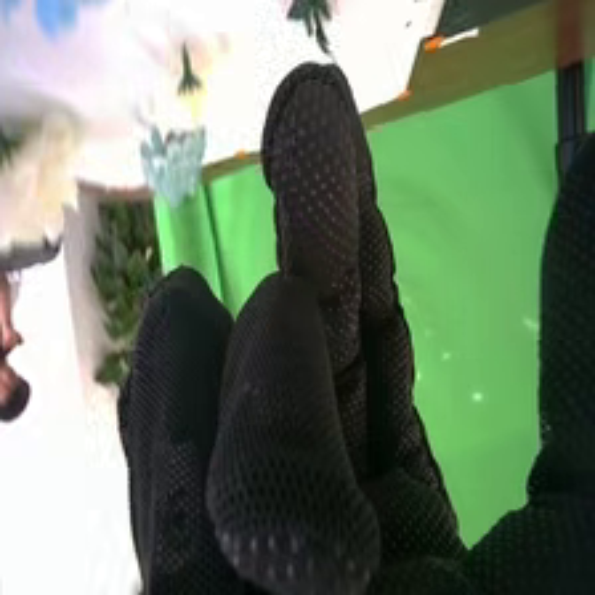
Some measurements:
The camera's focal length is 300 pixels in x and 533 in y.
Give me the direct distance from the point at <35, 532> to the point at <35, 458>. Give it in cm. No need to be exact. 36
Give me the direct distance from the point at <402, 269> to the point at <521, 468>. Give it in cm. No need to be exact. 64
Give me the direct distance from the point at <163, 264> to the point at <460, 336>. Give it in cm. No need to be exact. 127
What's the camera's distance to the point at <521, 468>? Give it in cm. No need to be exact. 116
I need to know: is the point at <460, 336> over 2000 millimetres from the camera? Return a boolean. False
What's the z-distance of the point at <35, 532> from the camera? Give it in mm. 2445
